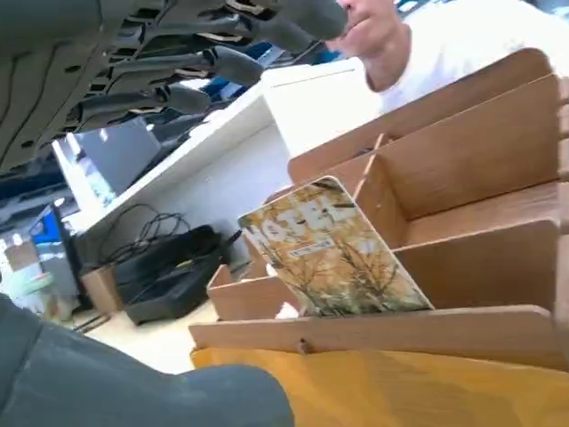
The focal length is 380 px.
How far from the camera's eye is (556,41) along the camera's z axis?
604 millimetres

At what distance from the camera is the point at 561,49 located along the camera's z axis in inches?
23.68

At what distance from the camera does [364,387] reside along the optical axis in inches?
6.07

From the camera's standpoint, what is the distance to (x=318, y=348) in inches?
6.48
